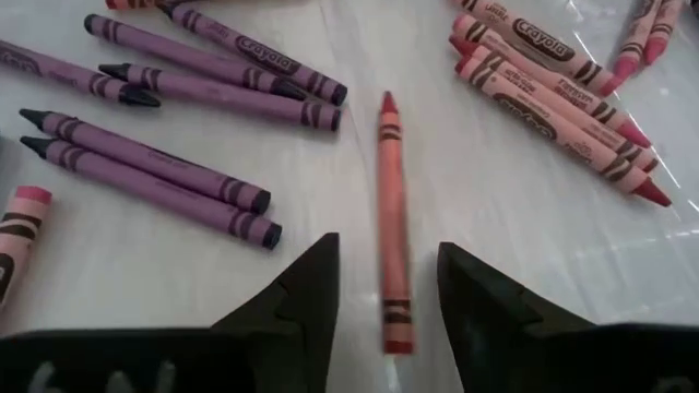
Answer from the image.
[request] does the red crayon near (399, 340) fall within 5 centimetres of gripper tips
[reply] Yes
[request] how far ahead along the gripper direction is the pink crayon near (472, 31)
[reply] 6.1 centimetres
[request] Tell me which way, left or right, the TCP should go for the pink crayon near (472, 31).
[reply] Right
[request] Which way in the onboard image, up or down, gets the tool pointing at the pink crayon near (472, 31)?
[reply] Up
